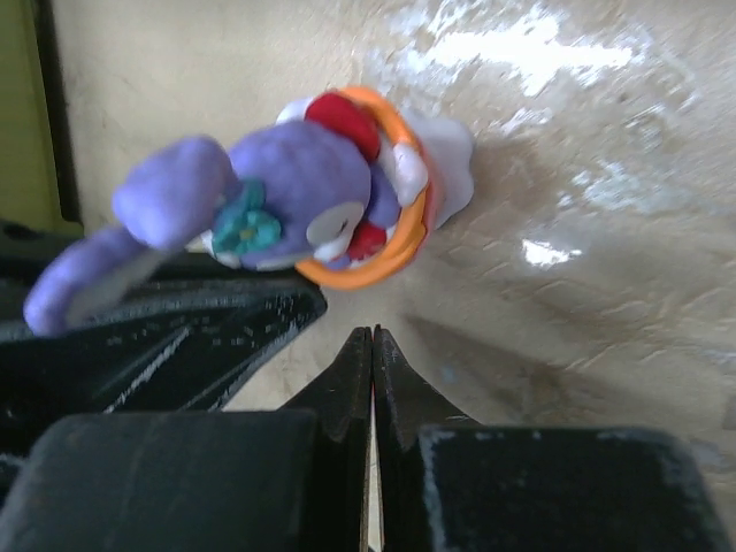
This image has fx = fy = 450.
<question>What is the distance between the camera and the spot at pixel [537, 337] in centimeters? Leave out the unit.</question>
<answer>13.5</answer>
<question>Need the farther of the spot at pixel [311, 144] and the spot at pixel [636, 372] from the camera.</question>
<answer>spot at pixel [636, 372]</answer>
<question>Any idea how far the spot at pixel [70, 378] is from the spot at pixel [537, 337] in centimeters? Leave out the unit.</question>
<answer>12.9</answer>
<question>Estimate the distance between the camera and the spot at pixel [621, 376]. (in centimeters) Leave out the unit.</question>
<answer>12.1</answer>
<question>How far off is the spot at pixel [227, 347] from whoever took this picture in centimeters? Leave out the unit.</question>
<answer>12.8</answer>
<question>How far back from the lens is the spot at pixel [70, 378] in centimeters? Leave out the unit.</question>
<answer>11.7</answer>
